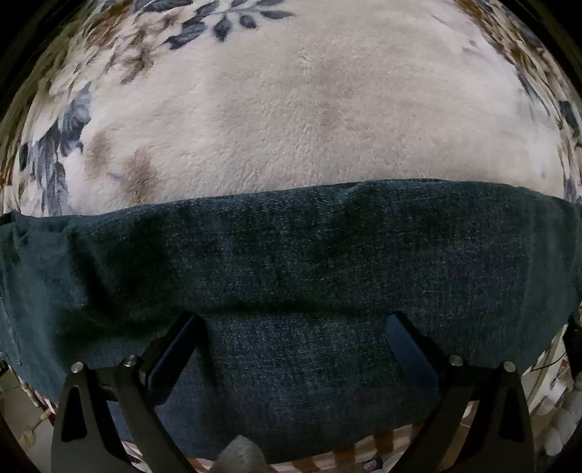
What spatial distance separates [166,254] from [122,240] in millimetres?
29

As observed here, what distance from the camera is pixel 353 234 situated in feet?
0.321

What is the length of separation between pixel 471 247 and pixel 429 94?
0.100 meters

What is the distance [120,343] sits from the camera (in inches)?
3.97

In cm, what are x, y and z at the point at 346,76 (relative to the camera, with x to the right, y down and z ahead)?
(3.1, -9.7, 9.7)

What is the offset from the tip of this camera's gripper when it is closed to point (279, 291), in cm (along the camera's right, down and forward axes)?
(-0.6, -1.4, -3.0)

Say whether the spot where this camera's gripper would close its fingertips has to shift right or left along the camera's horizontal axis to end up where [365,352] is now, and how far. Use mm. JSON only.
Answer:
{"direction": "right", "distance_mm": 37}

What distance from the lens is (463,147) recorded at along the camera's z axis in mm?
103

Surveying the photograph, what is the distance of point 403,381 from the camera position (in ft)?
0.325

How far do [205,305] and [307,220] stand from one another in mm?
64

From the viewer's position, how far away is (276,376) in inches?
3.98

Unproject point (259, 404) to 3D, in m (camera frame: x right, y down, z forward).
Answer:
(-0.019, 0.087, 0.100)

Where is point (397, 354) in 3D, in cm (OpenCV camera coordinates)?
(5.0, 5.2, 9.0)

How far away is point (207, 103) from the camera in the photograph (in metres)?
0.100

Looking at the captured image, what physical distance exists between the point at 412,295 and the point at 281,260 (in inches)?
2.67

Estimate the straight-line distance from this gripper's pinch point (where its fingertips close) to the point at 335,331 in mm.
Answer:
36

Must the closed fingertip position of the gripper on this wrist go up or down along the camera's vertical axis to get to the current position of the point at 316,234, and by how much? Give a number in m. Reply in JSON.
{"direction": "up", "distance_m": 0.040}

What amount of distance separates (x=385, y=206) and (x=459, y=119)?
0.315 ft

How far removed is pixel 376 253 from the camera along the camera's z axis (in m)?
0.099

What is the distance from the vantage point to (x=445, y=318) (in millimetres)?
99

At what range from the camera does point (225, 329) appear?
0.102 meters

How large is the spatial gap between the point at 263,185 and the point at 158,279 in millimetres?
73
